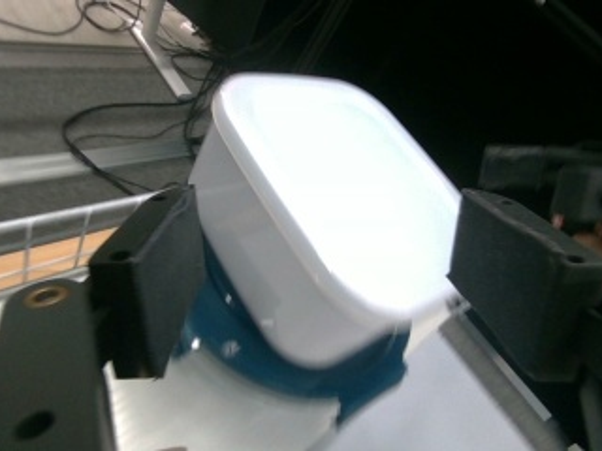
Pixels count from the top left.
Input: Camera distance of point (x=414, y=74)? Spell it out.
Output: one hundred thirty-two centimetres
Input: how far away is point (x=414, y=74) from point (x=185, y=367)
Spell it out.
Output: one hundred thirty-one centimetres
Input: closer one? point (x=582, y=339) / point (x=473, y=288)
Output: point (x=582, y=339)
Input: Verify: point (x=228, y=265) has smaller depth from the camera than point (x=125, y=170). (yes/no)
Output: yes
